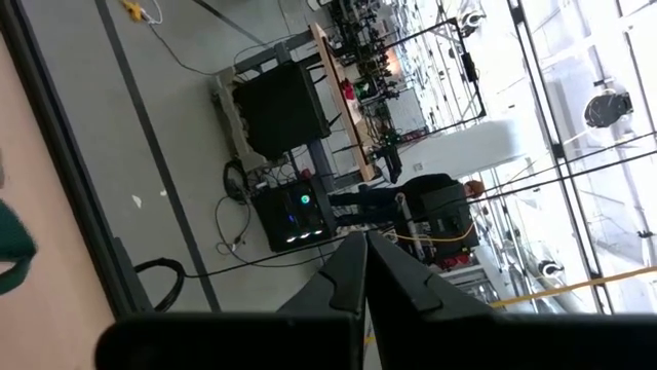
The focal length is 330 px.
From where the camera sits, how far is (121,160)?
4.797 ft

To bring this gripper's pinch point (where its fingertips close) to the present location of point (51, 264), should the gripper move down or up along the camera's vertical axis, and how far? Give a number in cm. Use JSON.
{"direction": "down", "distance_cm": 6.0}

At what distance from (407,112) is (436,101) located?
1.423 ft

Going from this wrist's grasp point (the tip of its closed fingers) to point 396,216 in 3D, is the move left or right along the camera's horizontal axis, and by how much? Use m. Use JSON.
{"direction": "right", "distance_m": 0.524}

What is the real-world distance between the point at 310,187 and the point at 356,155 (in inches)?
16.16

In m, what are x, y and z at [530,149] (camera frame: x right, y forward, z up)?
(2.072, 3.398, 0.381)

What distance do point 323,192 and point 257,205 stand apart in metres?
0.511

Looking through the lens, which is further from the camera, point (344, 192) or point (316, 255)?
point (316, 255)

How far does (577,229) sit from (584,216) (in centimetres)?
15.3

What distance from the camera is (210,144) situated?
215.9 centimetres

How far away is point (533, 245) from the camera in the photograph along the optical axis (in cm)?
379.0

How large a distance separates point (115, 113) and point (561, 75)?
3.637 meters

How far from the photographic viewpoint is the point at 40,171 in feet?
1.141

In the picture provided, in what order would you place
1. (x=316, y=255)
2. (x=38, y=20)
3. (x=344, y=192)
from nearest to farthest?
(x=38, y=20), (x=344, y=192), (x=316, y=255)

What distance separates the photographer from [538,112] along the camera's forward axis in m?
3.262

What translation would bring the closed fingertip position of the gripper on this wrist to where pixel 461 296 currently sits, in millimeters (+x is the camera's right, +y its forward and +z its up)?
(14, -46, -3)

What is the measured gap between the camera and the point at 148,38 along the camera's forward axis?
6.191ft

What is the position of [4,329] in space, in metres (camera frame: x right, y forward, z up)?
(-0.280, 0.281, -0.123)

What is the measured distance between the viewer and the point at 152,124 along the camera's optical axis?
5.622ft

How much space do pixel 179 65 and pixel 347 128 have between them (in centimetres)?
117.6

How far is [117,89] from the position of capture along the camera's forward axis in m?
1.558

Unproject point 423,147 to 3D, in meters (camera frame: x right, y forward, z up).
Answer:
(0.990, 3.513, 0.413)

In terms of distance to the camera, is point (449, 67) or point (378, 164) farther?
point (449, 67)

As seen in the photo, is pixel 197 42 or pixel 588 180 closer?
pixel 197 42

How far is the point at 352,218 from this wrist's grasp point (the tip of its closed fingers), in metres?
2.728

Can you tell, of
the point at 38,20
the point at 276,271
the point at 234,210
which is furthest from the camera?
the point at 276,271

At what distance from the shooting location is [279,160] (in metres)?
2.566
